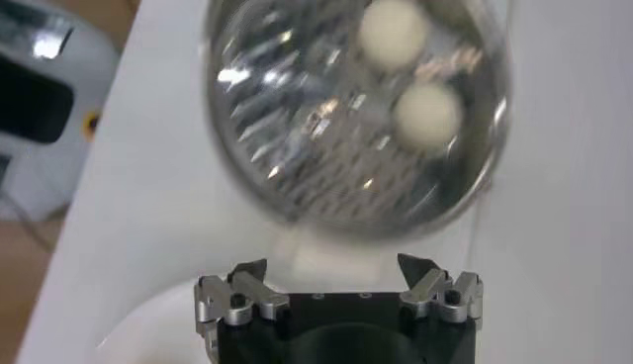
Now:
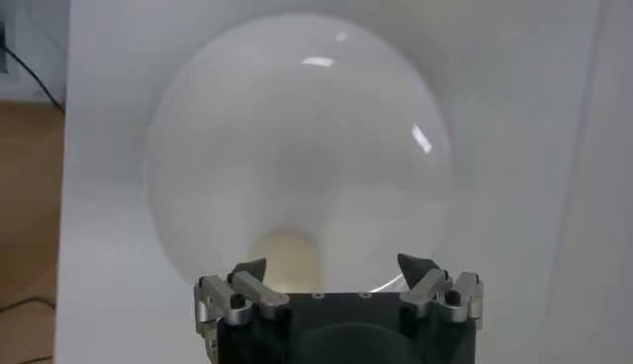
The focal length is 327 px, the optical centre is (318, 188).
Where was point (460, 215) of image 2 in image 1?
out of view
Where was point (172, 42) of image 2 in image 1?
[124, 282]
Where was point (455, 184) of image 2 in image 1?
out of view
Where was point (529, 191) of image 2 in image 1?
out of view
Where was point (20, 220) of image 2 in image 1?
out of view
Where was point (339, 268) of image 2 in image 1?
out of view
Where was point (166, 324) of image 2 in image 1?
out of view
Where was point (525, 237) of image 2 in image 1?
out of view
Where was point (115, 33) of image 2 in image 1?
[81, 275]
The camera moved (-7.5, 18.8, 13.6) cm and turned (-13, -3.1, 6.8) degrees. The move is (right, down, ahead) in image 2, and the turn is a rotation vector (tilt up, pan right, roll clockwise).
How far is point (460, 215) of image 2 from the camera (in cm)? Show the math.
Same point in image 1: out of view, so can't triangulate
Estimated depth ≈ 39.8 cm
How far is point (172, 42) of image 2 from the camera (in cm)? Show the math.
Same point in image 1: (124, 282)
Lens distortion: small
Without the rotation = (124, 282) rotated by (13, 3.1, -6.8) degrees = (162, 223)
Disparity in y = 223 - 42 = 181 px
Pixels from centre = 223 - 188 = 35 px
Depth = (focal length × move down - pixels from centre × move ahead) / disparity = (327 × 18.8 - 35 × 13.6) / 181 = (6147.6 - 476) / 181 = 5671.6 / 181 = 31.3 cm
